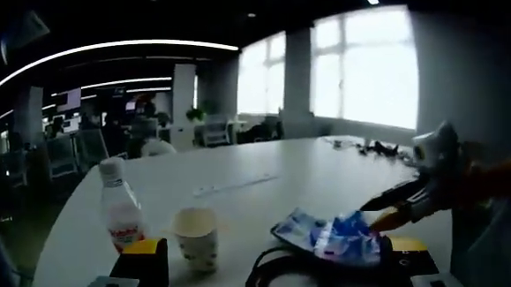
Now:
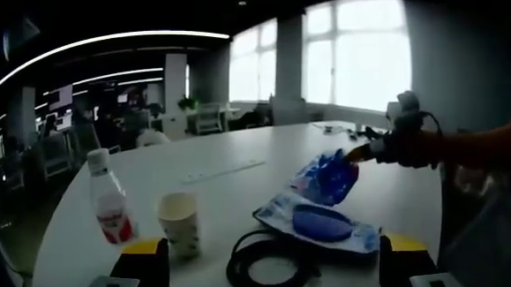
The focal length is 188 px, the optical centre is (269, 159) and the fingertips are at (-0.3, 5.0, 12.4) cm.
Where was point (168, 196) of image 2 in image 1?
[185, 211]
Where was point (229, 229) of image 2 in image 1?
[247, 245]
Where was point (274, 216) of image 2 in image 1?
[292, 233]
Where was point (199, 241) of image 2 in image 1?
[216, 257]
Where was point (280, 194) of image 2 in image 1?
[297, 210]
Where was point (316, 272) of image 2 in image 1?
out of view
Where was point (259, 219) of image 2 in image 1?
[278, 236]
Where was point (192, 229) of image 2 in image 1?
[211, 246]
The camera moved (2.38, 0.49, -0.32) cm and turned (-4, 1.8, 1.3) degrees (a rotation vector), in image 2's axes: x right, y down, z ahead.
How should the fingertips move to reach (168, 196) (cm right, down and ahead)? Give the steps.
Same point in image 1: (185, 211)
Lens distortion: too large to triangulate
Depth by eye: about 25.5 cm
Right of the camera: about -15.5 cm
Down from the camera: about 5.6 cm
From the fingertips = (right, down, depth) - fingertips = (-15.5, 5.6, 25.5) - (-0.3, 5.0, 12.4) = (-15.2, 0.6, 13.1) cm
Would closing now pinch that exact spot? no
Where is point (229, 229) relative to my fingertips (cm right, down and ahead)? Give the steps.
Same point in image 1: (247, 245)
Lens distortion: too large to triangulate
Depth by eye: about 31.2 cm
Right of the camera: about -7.1 cm
Down from the camera: about 12.3 cm
From the fingertips = (right, down, depth) - fingertips = (-7.1, 12.3, 31.2) - (-0.3, 5.0, 12.4) = (-6.8, 7.3, 18.8) cm
Would closing now pinch that exact spot? no
